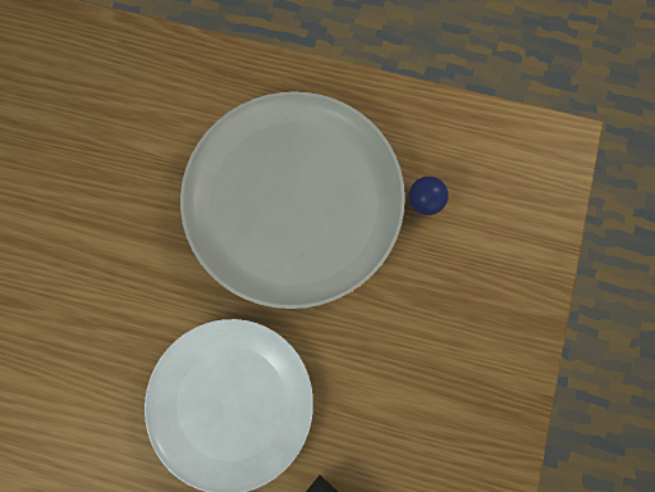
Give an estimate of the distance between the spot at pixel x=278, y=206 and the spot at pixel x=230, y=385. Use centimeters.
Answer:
18.5
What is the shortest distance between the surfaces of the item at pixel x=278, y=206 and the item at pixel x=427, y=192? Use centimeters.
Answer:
0.5
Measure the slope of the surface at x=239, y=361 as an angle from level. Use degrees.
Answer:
0
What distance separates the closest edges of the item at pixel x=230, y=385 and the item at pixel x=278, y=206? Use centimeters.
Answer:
1.9
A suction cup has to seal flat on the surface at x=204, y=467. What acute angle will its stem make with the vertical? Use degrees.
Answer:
24
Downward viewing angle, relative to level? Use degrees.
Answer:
79
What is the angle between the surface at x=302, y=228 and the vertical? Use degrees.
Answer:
90
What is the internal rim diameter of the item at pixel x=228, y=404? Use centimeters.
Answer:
15.8
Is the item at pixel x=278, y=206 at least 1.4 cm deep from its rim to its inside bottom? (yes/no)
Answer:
Yes
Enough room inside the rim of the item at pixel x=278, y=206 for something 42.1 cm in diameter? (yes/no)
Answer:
No
